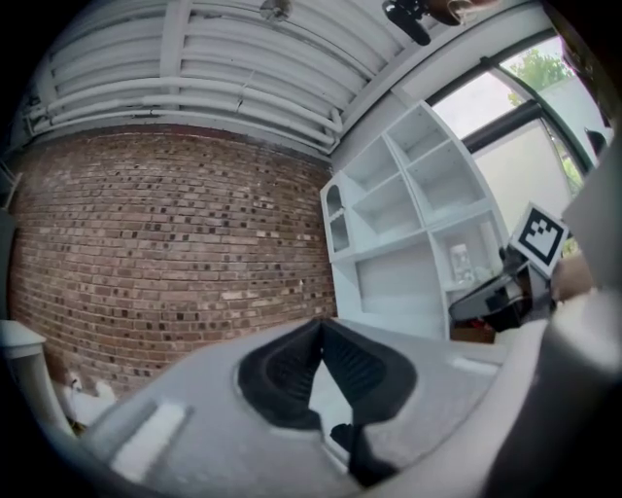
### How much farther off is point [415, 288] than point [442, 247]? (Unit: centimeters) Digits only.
22.9

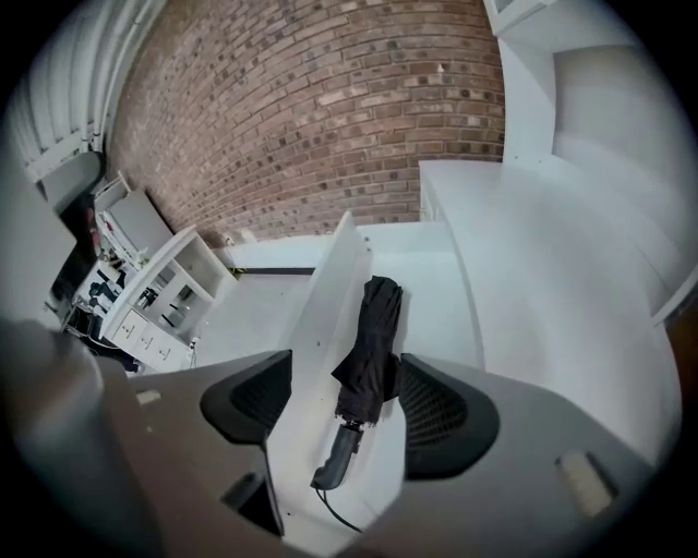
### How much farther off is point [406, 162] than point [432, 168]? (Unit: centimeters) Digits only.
19.0

